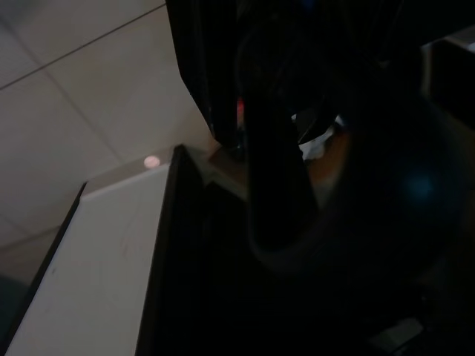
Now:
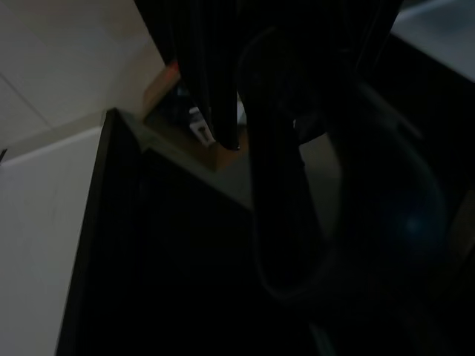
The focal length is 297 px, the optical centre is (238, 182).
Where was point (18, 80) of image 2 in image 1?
[99, 122]
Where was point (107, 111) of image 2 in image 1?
[175, 147]
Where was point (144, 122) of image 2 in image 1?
[210, 160]
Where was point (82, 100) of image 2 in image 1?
[152, 137]
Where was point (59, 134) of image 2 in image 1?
[131, 169]
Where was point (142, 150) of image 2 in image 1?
[206, 183]
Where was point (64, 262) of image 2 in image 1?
[133, 308]
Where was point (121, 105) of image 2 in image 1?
[188, 142]
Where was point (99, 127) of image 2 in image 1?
[167, 164]
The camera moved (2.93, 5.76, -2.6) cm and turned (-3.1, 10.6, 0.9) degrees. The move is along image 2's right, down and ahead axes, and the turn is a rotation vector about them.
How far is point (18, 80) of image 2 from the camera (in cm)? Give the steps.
Match in image 1: (99, 122)
Lens distortion: small
With the camera's turn undone = (99, 122) rotated by (3.1, -10.6, -0.9) degrees = (21, 100)
Parallax in y = 100 - 80 = 20 px
Pixels from centre = 100 - 182 = -82 px
Depth = (focal length · move down - pixels from centre · move ahead) / parallax = (297 · 5.76 - (-82) · (-2.6)) / 20 = (1710.72 - 213.2) / 20 = 1497.52 / 20 = 74.9 cm
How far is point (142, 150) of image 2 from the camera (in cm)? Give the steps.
Match in image 1: (206, 183)
Lens distortion: small
With the camera's turn undone = (206, 183) rotated by (3.1, -10.6, -0.9) degrees = (148, 168)
Parallax in y = 168 - 150 = 18 px
Pixels from centre = 168 - 182 = -14 px
Depth = (focal length · move down - pixels from centre · move ahead) / parallax = (297 · 5.76 - (-14) · (-2.6)) / 18 = (1710.72 - 36.4) / 18 = 1674.32 / 18 = 93.0 cm
